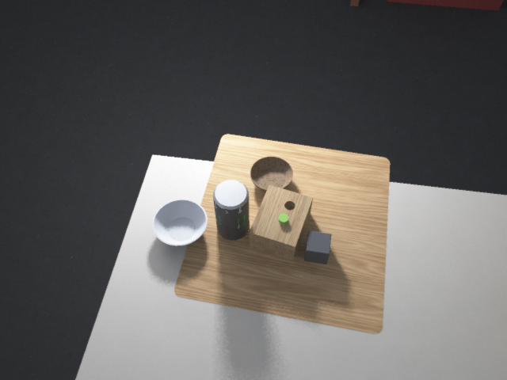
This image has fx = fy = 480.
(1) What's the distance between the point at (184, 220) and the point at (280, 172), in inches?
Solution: 9.2 inches
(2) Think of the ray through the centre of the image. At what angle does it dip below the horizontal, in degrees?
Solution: 55 degrees
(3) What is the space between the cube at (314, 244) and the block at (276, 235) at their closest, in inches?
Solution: 0.4 inches
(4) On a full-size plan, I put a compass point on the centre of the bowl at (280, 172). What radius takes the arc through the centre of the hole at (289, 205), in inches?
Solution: 4.2 inches
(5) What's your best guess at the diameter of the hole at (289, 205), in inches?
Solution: 0.8 inches
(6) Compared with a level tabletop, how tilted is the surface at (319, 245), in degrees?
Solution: 0 degrees
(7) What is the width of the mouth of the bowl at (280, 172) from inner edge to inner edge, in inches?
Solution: 3.5 inches
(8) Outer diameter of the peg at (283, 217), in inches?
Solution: 0.7 inches
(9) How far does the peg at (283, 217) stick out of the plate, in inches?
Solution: 0.4 inches
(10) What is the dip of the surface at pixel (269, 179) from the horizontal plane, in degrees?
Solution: 0 degrees
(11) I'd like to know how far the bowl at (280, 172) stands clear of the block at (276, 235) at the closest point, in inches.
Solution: 0.2 inches
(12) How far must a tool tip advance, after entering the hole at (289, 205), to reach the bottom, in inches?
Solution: 0.6 inches
